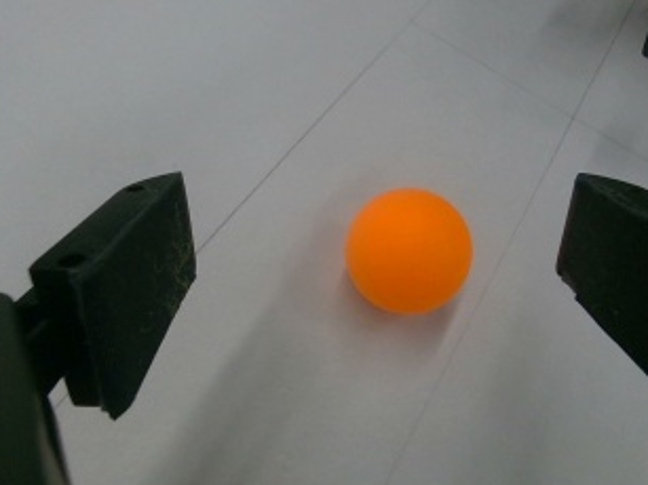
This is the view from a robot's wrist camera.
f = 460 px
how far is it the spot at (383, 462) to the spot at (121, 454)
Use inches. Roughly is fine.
Looks like 3 inches.
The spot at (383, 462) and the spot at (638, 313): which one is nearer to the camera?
The spot at (638, 313) sits closer.
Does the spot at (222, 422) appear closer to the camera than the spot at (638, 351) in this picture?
no
